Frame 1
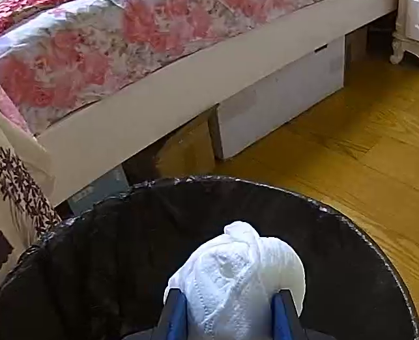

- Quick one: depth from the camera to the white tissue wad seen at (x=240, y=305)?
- roughly 10.8 cm
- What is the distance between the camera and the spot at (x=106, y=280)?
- roughly 31.6 cm
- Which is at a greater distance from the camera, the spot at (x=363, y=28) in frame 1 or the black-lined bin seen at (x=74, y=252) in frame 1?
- the spot at (x=363, y=28) in frame 1
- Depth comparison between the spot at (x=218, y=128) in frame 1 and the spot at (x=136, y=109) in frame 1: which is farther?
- the spot at (x=218, y=128) in frame 1
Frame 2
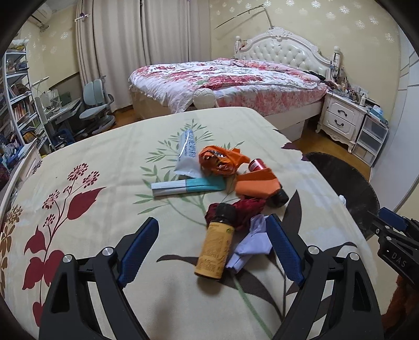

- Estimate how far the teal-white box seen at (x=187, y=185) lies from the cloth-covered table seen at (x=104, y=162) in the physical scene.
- roughly 19.3 cm
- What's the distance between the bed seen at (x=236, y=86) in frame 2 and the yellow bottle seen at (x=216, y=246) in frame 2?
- roughly 80.1 cm
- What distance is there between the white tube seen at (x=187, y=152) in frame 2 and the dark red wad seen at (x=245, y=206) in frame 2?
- roughly 12.0 cm
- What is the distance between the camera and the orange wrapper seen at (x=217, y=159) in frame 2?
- roughly 19.9 cm
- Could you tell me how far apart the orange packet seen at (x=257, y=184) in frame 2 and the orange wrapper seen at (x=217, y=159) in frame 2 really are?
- roughly 5.8 cm
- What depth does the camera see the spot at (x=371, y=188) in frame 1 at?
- roughly 107.1 cm
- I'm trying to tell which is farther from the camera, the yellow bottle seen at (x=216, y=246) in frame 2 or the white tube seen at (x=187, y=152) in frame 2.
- the white tube
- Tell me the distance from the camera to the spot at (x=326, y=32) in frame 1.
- roughly 125.9 cm
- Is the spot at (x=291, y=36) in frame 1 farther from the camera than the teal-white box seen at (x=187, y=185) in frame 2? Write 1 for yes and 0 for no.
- 1
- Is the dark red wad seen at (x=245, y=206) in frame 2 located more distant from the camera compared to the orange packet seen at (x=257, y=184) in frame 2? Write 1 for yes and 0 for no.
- 0
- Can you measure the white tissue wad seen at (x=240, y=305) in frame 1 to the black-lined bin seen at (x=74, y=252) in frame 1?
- roughly 22.0 cm
